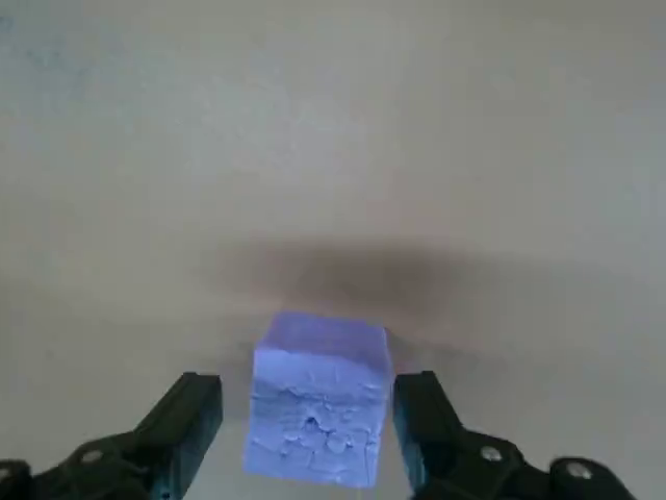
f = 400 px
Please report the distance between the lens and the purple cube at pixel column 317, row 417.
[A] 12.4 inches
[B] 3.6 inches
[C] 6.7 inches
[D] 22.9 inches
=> [C]
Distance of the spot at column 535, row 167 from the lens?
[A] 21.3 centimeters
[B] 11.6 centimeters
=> [A]
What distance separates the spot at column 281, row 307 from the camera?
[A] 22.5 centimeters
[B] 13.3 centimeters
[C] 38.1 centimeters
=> [A]
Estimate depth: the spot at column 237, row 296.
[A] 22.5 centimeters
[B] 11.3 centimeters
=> [A]
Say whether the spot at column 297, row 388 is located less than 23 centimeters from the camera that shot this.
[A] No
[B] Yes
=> [B]
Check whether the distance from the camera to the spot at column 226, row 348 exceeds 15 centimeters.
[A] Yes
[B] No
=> [A]
